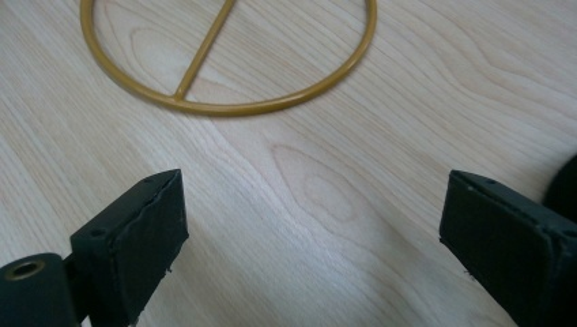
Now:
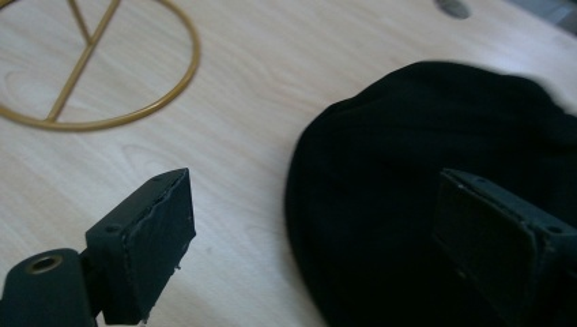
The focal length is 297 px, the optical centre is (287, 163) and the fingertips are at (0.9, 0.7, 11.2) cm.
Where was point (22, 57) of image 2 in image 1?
[151, 10]
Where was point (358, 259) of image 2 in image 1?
out of view
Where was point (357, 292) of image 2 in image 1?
out of view
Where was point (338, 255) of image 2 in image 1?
out of view
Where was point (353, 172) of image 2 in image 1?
out of view
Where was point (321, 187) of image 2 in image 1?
out of view
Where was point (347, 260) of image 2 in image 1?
out of view
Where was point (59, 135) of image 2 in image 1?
[188, 119]
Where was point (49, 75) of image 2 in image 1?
[181, 35]
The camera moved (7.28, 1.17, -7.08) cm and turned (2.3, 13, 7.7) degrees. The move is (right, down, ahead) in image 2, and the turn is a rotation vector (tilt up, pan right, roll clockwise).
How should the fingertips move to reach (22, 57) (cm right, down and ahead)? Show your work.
In image 1: (151, 10)
Lens distortion: small
Corrected for the turn = (151, 10) rotated by (-2.3, -13, -7.7) degrees = (40, 30)
Disparity in y = 30 - 57 = -27 px
Pixels from centre = 30 - 163 = -133 px
Depth = (focal length * move down - pixels from centre * move ahead) / disparity = (297 * 1.17 - (-133) * (-7.08)) / (-27) = (347.49 - 941.64) / (-27) = -594.15 / (-27) = 22.0 cm
Right of the camera ≈ -19.9 cm
Down from the camera ≈ -7.9 cm
From the fingertips = (right, down, depth) - fingertips = (-19.9, -7.9, 22.0) - (0.9, 0.7, 11.2) = (-20.8, -8.6, 10.8) cm
Between the fingers? no
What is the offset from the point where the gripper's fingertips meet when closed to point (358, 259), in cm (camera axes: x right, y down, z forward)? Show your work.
In image 1: out of view, so can't triangulate
Depth by eye ≈ 15.1 cm
Right of the camera = (x - centre x) * depth / focal length = (358 - 287) * 15.1 / 297 = 3.6 cm
Down from the camera = (y - centre y) * depth / focal length = (259 - 163) * 15.1 / 297 = 4.9 cm
From the fingertips = (right, down, depth) - fingertips = (3.6, 4.9, 15.1) - (0.9, 0.7, 11.2) = (2.7, 4.2, 3.9) cm
Between the fingers? no
